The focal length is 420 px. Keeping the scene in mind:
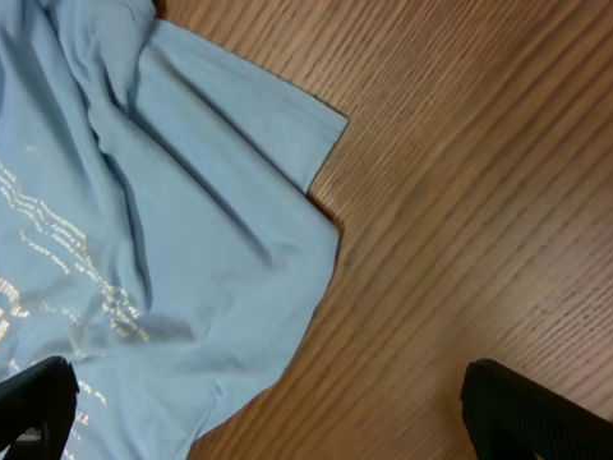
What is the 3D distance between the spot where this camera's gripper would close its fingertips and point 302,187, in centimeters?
17.5

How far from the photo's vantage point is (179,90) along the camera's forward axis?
25.6 centimetres

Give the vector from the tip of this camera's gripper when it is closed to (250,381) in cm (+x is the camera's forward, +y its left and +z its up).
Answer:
(21.2, 3.3, -7.8)

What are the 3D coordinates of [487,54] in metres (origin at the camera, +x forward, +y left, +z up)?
(0.223, -0.093, 0.091)

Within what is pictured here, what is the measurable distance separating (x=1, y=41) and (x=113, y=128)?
3.82 inches

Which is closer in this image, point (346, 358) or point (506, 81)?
point (506, 81)

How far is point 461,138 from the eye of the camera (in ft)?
0.774

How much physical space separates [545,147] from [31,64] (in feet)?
1.069

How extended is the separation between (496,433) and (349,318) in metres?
0.193

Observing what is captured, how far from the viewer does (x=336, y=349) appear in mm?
286

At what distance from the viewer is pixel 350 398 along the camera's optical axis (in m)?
0.294

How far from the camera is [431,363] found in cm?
27.5

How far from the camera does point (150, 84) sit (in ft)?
0.848

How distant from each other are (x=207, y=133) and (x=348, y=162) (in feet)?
0.300

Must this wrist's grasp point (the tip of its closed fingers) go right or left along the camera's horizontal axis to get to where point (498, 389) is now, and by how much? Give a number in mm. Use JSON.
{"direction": "right", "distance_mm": 47}

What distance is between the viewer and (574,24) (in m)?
0.213

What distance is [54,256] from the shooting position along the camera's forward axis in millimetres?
314

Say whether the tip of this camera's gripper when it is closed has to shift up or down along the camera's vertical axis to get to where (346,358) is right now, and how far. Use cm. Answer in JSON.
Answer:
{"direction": "down", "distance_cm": 5.3}

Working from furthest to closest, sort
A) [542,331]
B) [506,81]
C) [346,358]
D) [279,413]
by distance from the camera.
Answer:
[279,413]
[346,358]
[542,331]
[506,81]

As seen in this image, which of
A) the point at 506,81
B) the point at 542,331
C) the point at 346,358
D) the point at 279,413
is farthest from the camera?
the point at 279,413

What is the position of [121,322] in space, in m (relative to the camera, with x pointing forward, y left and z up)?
(0.318, 0.147, -0.074)

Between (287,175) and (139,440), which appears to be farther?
(139,440)

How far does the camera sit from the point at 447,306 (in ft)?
0.862

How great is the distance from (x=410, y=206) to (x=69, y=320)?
285 millimetres

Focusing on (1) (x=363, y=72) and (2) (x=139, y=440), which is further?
(2) (x=139, y=440)

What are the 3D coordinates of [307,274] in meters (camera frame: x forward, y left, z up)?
(0.271, 0.000, -0.029)

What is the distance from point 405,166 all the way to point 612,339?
15.1cm
